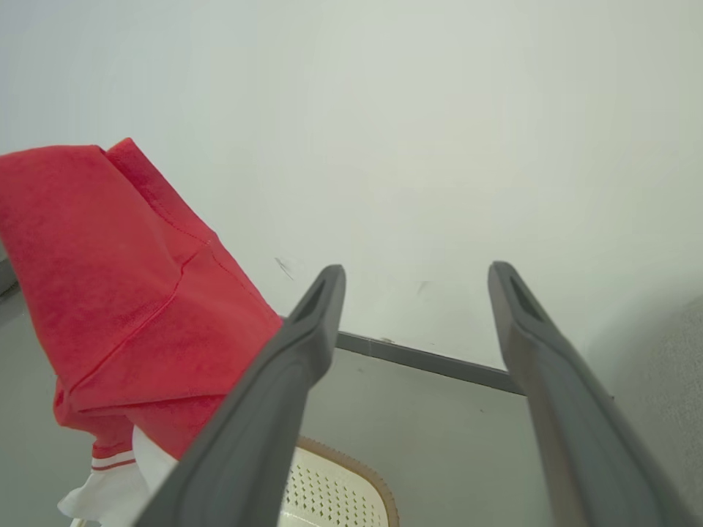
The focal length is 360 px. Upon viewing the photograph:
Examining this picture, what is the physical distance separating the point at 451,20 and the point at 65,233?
35.3cm

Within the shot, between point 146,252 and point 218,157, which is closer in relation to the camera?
point 146,252

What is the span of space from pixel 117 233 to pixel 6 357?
0.872 m

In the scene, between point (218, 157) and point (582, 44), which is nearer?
point (582, 44)

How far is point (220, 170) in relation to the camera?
581 millimetres

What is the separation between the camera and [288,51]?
42.7cm

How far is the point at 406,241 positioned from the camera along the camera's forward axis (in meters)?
0.501

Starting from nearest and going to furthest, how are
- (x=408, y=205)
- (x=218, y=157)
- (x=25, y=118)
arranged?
(x=408, y=205), (x=218, y=157), (x=25, y=118)

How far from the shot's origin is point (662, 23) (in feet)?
0.843

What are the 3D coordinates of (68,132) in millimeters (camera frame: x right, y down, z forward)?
(-508, -236, 694)

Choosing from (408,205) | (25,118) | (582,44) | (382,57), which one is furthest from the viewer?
(25,118)

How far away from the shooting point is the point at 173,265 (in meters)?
0.212

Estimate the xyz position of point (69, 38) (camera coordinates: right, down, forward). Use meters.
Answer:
(-0.423, -0.338, 0.567)

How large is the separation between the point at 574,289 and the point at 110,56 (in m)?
0.731

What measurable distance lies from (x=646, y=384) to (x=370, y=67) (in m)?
0.445

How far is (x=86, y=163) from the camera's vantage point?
0.646 feet

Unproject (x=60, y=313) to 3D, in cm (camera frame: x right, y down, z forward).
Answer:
(-13.8, 2.4, 18.5)

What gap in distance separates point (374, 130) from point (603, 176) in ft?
0.852

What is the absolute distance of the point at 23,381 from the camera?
74.4cm

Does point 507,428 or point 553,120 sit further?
point 507,428

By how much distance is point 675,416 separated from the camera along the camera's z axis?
0.265m

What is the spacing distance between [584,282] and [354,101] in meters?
0.359

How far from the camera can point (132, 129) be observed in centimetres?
61.6
